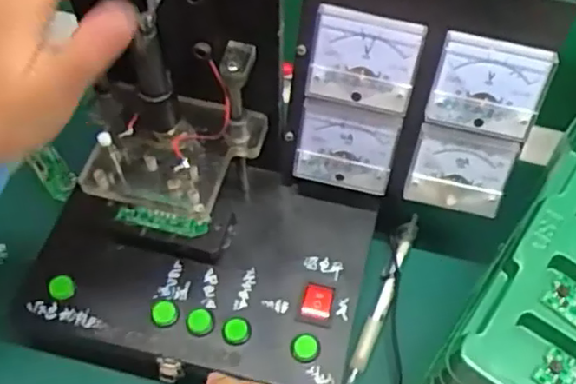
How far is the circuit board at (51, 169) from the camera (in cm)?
51.6
